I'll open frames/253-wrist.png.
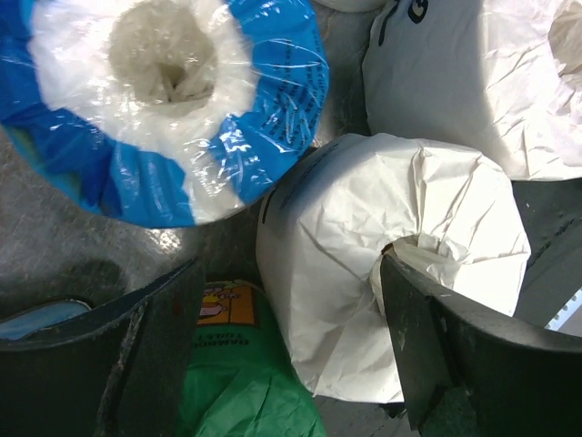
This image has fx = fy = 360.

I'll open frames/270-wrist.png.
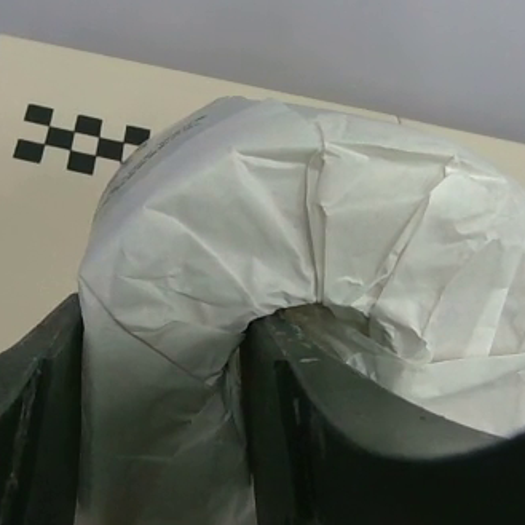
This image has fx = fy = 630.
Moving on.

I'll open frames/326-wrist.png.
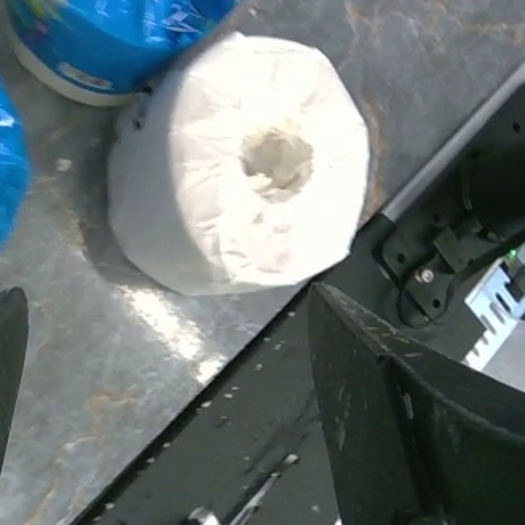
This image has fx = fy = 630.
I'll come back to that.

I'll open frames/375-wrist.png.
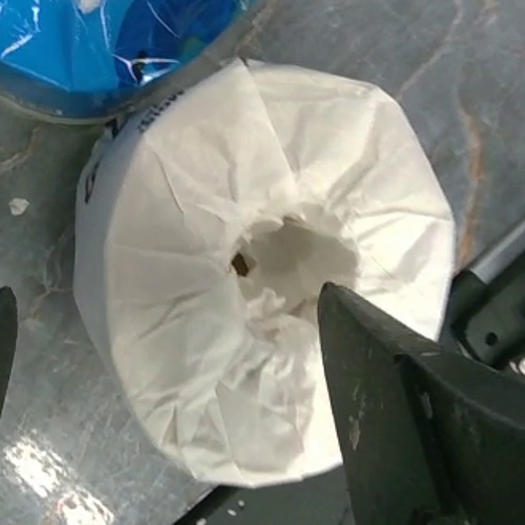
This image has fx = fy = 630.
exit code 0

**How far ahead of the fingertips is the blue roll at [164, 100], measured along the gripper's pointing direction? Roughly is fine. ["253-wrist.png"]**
The blue roll at [164, 100] is 1 inch ahead.

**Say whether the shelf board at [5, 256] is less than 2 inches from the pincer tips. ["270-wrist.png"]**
No

